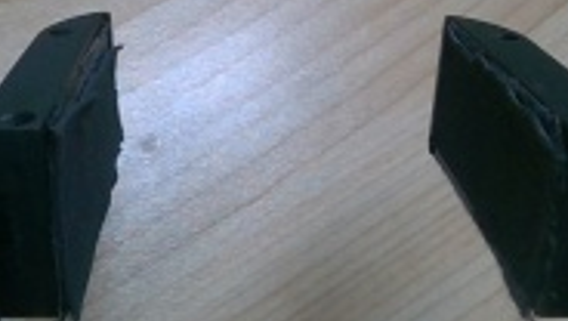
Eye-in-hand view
1. Is the point at x=149, y=195 farther from the camera than the point at x=87, y=87?
[A] Yes
[B] No
A
2. Which one is deeper in the image, the point at x=557, y=140 or the point at x=137, y=226?
[A] the point at x=137, y=226
[B] the point at x=557, y=140
A
3. what depth is the point at x=214, y=251 at
[A] 20.4 centimeters
[B] 12.5 centimeters
B
4. From this vantage point, how far off is the point at x=20, y=20?
[A] 12.7 centimeters
[B] 23.8 centimeters
[C] 6.8 centimeters
[D] 3.6 centimeters
A
5. Let me know the depth of the point at x=186, y=29.
[A] 6.8 centimeters
[B] 13.8 centimeters
B
6. How much distance lies between the point at x=186, y=29 and the point at x=87, y=87, point to point?
[A] 3.7 centimeters
[B] 5.6 centimeters
B
